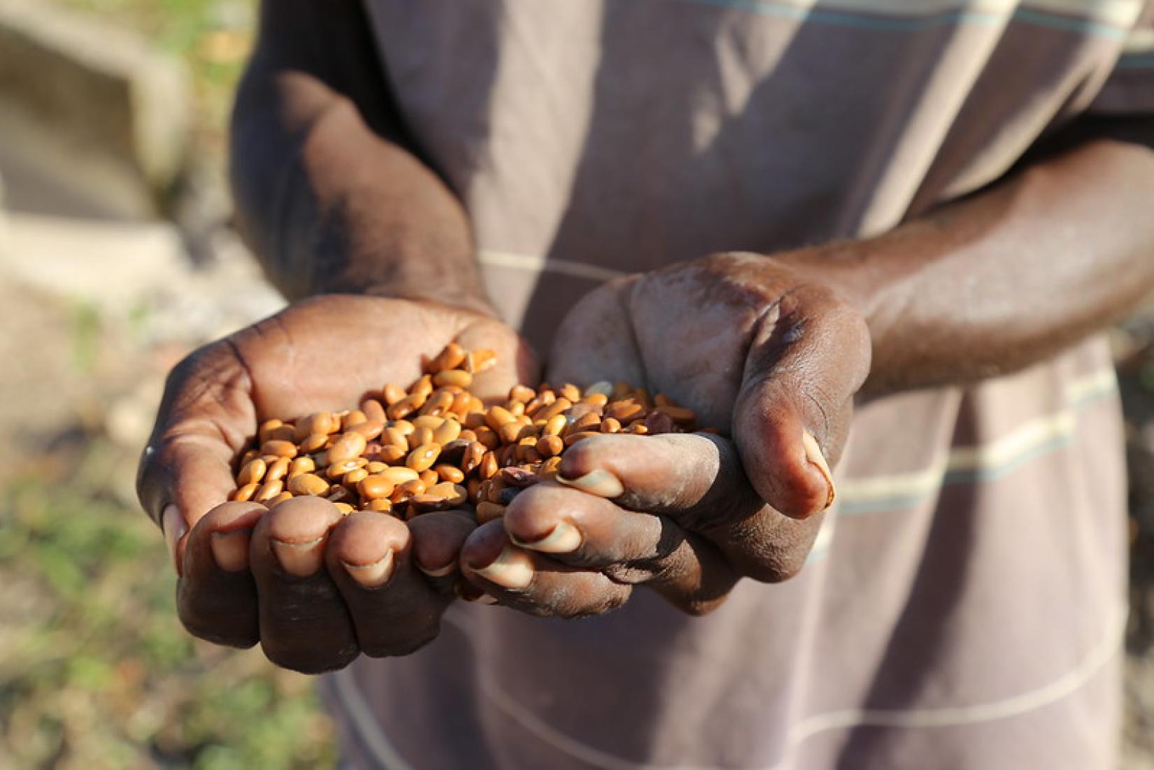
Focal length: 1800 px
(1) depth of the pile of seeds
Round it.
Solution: 54 cm
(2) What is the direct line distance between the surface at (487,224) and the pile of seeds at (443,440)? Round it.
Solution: 11 cm
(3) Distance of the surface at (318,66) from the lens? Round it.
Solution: 68 cm
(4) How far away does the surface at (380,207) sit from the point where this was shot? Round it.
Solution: 61 cm
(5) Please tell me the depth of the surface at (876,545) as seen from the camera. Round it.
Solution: 61 cm
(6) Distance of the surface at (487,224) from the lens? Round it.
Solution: 62 cm
